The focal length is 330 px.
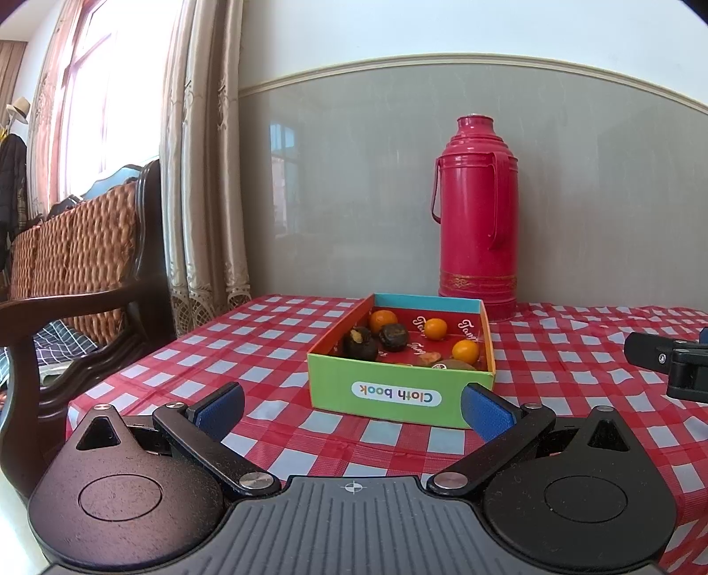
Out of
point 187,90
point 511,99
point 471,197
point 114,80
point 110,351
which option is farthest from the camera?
point 114,80

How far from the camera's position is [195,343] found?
18.20 inches

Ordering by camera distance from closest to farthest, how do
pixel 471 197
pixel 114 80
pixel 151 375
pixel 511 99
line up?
pixel 151 375
pixel 471 197
pixel 511 99
pixel 114 80

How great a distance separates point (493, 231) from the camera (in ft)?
1.55

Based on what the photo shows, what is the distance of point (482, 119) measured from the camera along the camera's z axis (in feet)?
1.55

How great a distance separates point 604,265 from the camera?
55.7 cm

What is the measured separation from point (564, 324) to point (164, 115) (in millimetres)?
968

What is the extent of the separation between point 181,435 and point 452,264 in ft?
1.71

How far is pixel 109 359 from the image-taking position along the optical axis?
631 mm

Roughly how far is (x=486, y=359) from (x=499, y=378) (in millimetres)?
39

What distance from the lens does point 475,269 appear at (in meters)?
0.51

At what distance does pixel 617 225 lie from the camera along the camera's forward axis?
20.74 inches

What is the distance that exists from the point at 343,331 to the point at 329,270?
0.39 meters

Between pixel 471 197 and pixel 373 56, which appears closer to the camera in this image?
pixel 471 197

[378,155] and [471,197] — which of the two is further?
[378,155]

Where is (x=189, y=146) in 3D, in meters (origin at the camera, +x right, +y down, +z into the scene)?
(-0.362, -0.352, 0.606)

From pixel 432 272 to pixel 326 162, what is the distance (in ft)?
1.10

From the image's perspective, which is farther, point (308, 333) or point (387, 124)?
point (387, 124)

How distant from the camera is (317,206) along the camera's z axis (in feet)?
2.36

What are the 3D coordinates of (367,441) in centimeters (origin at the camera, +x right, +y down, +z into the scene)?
(1.2, 11.1, 25.5)

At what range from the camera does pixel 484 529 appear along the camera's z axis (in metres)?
0.05

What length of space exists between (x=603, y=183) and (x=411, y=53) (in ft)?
1.65

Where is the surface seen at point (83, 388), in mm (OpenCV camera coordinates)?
(-600, 183, 538)
